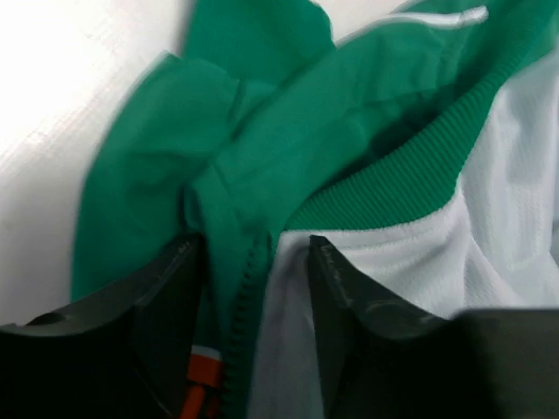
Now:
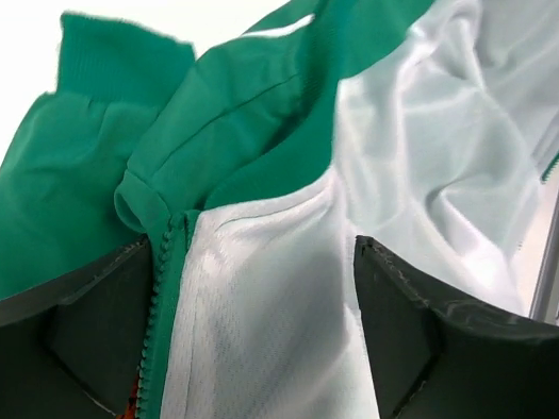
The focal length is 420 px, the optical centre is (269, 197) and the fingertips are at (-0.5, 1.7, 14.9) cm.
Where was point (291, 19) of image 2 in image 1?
[458, 7]
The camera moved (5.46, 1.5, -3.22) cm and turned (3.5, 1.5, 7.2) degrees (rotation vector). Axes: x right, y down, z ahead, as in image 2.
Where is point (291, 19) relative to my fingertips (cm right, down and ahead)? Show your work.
Match in image 1: (458, 7)
Lens distortion: small
Corrected for the turn = (458, 7) rotated by (-3.5, -1.5, -7.2) degrees = (417, 18)
Shift in x = 417 − 291 = 126 px
Pixels from centre = 417 − 269 = 148 px
Depth = (focal length × move right − pixels from centre × move ahead) ÷ shift = (420 × 5.46 − 148 × (-3.22)) ÷ 126 = (2293.2 − (-476.56)) ÷ 126 = 2769.76 ÷ 126 = 22.0 cm
Right of the camera = (x − centre x) × depth ÷ focal length = (291 − 269) × 22.0 ÷ 420 = 1.2 cm
Down from the camera = (y − centre y) × depth ÷ focal length = (19 − 197) × 22.0 ÷ 420 = -9.3 cm
From the fingertips = (right, down, depth) − fingertips = (1.2, -9.3, 22.0) − (-0.5, 1.7, 14.9) = (1.7, -11.0, 7.1) cm
Between the fingers? no
